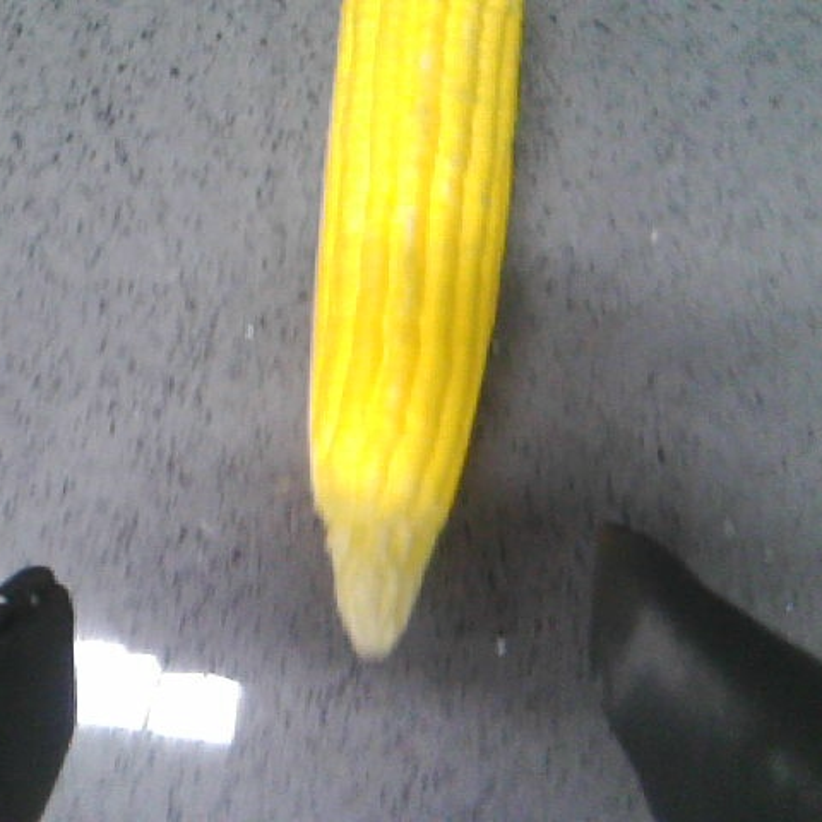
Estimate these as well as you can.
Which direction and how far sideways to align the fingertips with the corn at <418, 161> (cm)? 1.9 cm right to line up with the corn at <418, 161>.
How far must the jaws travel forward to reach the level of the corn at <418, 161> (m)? About 0.115 m, forward only.
